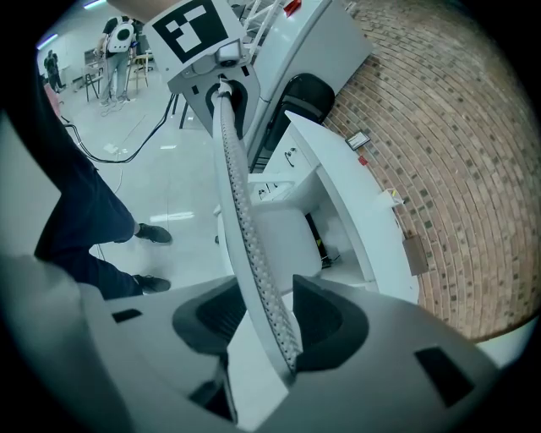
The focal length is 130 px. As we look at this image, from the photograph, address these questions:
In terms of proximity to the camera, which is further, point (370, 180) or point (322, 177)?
point (370, 180)

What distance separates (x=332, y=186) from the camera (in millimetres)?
457

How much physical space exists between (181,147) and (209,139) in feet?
1.056

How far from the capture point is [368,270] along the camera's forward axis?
1.155 ft

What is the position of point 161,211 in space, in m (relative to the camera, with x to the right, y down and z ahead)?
(-0.767, -0.024, 0.746)

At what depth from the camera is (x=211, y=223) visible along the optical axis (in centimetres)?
87.0

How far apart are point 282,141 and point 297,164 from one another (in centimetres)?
19.6

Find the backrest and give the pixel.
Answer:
(241, 219)

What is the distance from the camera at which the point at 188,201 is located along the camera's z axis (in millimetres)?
858

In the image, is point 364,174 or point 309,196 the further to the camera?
point 309,196

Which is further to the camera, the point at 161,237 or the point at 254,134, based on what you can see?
the point at 254,134

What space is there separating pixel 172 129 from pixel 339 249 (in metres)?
2.057

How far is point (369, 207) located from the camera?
17.92 inches

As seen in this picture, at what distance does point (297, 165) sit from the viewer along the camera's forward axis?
1.985 ft

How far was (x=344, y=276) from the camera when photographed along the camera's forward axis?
1.752ft

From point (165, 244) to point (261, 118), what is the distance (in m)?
1.082

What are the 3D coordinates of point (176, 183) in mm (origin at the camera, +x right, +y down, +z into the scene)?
(-750, -251, 872)

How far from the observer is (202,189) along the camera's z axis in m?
0.946
